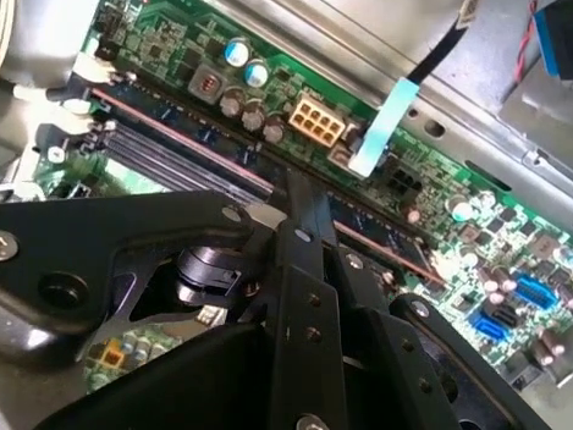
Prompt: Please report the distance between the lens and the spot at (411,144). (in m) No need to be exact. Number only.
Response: 0.19

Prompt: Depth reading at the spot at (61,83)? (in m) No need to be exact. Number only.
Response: 0.19

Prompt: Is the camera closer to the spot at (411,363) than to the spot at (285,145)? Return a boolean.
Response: True

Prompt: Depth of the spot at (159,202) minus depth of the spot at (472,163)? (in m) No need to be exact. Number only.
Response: -0.10

